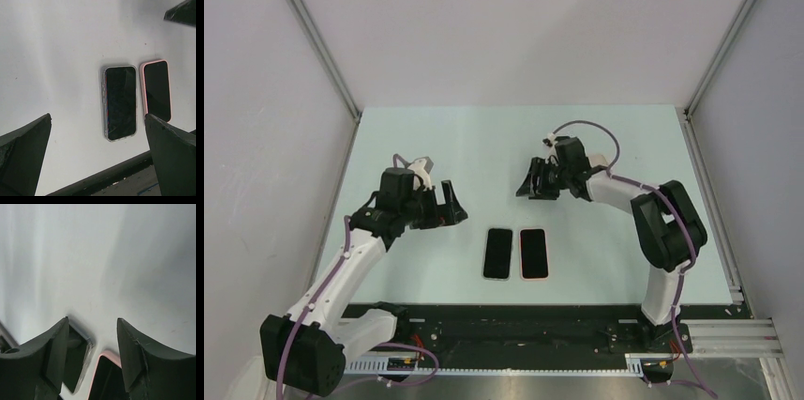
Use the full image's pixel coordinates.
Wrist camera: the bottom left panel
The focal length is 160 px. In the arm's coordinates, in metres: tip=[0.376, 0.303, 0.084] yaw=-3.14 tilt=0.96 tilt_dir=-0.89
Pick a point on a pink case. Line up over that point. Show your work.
Pink case: pixel (104, 367)
Going straight down, the gripper lands at: (128, 308)
Gap right in the image ≈ -0.032 m
Gap up in the image ≈ -0.093 m
Image right, in the arm's axes = (cos(yaw), sin(yaw)) = (cos(-3.14), sin(-3.14)) = (-1.000, -0.002)
Image up, in the arm's axes = (-sin(yaw), cos(yaw)) = (0.002, -1.000)
Move = gap right · image right + gap up · image up = -0.032 · (-1.000, -0.002) + (-0.093) · (0.002, -1.000) = (0.032, 0.093) m
Goal = tip + move = (0.376, 0.303) + (0.032, 0.093) = (0.408, 0.396) m
Length of the move = √(0.032² + 0.093²) = 0.098 m
Lined up already (within 0.02 m)? 0.098 ≥ 0.02, so no
